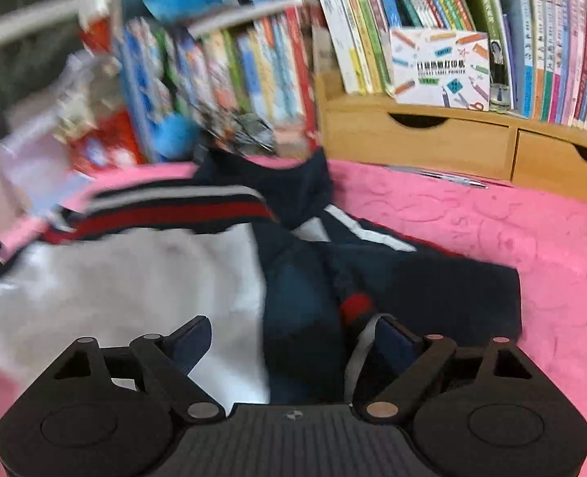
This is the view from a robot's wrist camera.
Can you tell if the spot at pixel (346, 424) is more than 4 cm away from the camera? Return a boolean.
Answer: true
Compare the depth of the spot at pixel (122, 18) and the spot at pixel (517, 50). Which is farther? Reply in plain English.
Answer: Seen from the camera, of the spot at pixel (122, 18) and the spot at pixel (517, 50) the further one is the spot at pixel (122, 18).
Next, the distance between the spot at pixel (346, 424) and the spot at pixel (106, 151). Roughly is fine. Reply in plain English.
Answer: A straight line from the spot at pixel (346, 424) to the spot at pixel (106, 151) would be 71 cm long.
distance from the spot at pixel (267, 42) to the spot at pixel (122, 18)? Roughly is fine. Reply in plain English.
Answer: Measured in 3D, the distance from the spot at pixel (267, 42) to the spot at pixel (122, 18) is 29 cm.
